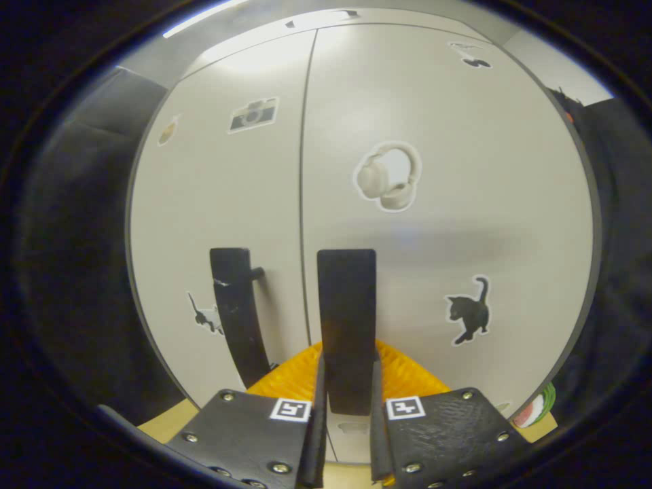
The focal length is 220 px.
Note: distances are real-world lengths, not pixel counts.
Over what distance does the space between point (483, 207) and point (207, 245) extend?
230 mm

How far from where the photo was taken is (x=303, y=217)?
15.7 centimetres

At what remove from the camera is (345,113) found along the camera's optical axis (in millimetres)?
147

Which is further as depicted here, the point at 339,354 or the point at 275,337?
the point at 275,337

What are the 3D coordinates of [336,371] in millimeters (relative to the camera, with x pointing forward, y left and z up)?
(108, -4, -85)

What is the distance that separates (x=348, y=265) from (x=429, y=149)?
0.372 ft

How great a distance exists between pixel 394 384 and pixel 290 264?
11.5 cm

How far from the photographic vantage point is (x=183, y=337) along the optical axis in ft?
0.687

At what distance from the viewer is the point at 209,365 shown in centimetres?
20.1

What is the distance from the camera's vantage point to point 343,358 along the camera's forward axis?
4.22 inches

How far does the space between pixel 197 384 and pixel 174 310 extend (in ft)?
0.481

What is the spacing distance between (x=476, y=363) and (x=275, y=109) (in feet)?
1.031

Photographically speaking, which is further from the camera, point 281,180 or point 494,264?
point 281,180

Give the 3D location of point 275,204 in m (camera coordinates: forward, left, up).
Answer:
(0.162, 0.039, 0.034)

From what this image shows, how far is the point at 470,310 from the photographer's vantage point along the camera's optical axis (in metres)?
0.127

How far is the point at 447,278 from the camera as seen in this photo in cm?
13.1

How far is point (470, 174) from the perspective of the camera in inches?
4.87

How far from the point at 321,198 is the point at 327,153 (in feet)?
0.135

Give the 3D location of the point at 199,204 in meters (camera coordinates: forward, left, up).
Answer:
(0.185, 0.125, 0.045)

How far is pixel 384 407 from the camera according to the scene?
0.192 feet
